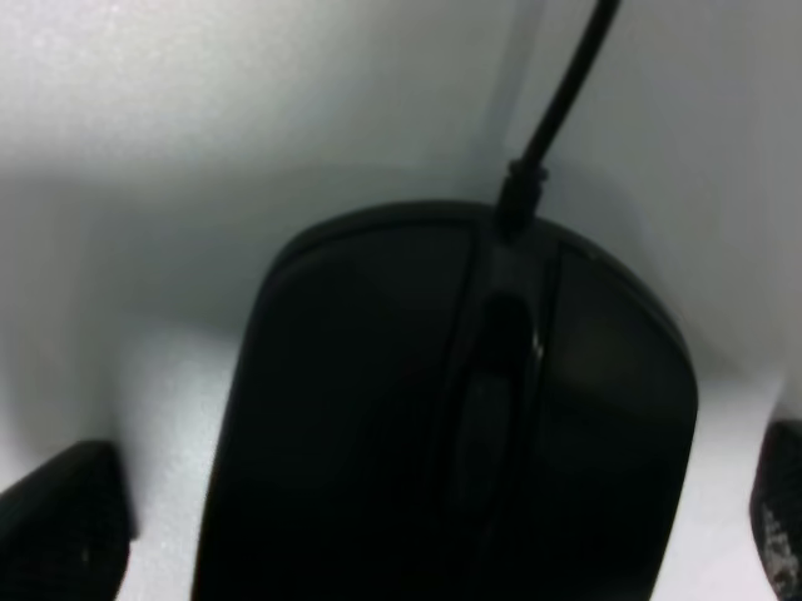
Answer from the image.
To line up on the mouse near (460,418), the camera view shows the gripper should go up.
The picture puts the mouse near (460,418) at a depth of 3.9 inches.
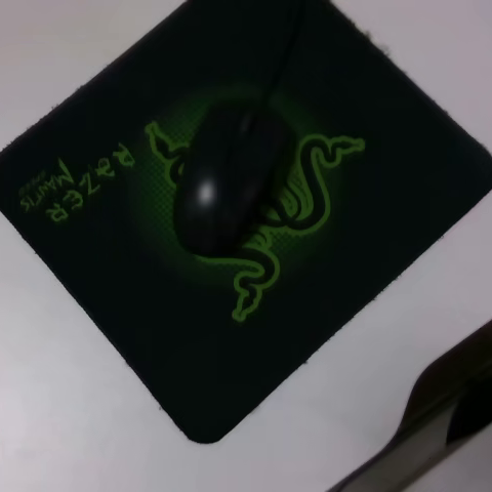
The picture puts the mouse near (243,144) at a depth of 15.8 inches.
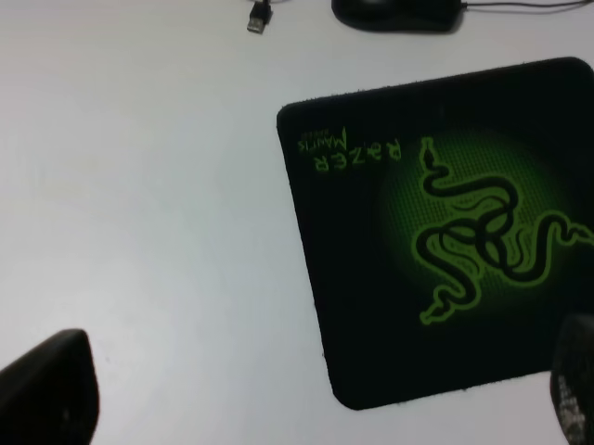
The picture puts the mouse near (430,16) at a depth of 19.1 inches.
